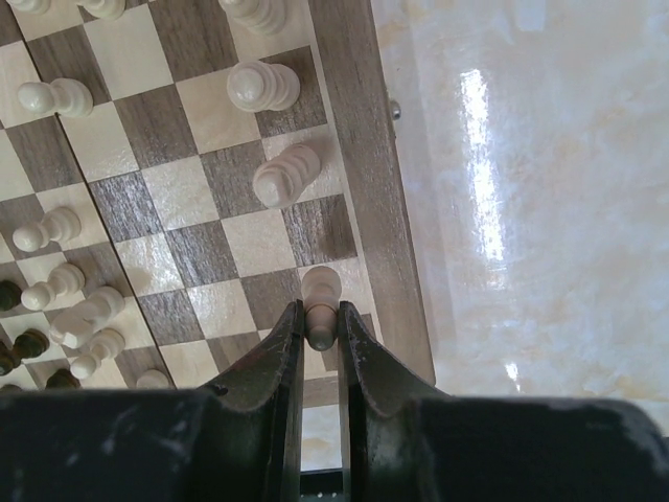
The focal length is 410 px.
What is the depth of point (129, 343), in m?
0.224
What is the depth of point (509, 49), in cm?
17.7
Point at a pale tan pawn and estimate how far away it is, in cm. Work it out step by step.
Pixel: (59, 225)
Edge pixels: (17, 246), (76, 216)
Span in the image = √((76 − 17)² + (246 − 216)²) = 66 px
Real span ≈ 2.8 cm
Depth = focal length × real span / span in the image = 410 × 2.8 / 66 = 17.4 cm
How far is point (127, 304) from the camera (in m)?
0.215
